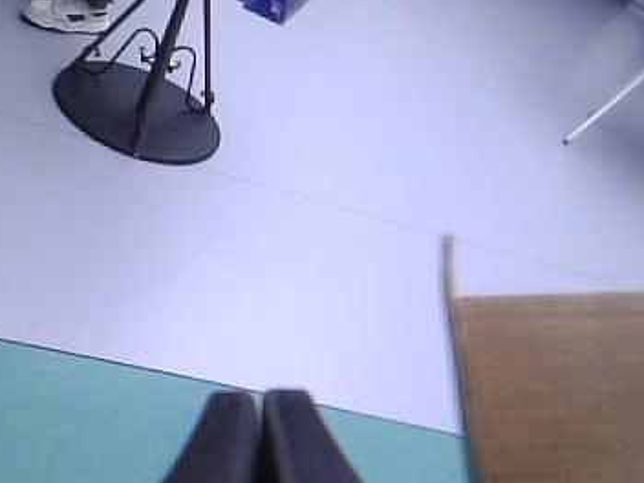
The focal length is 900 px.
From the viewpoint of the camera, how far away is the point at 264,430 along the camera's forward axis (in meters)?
0.10

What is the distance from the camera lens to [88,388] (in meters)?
0.55

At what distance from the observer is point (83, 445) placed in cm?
51.3

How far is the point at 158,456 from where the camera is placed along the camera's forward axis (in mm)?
534

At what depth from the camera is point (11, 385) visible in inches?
20.42

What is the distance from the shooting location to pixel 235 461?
3.74 inches

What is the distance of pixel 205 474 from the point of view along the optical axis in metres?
0.09
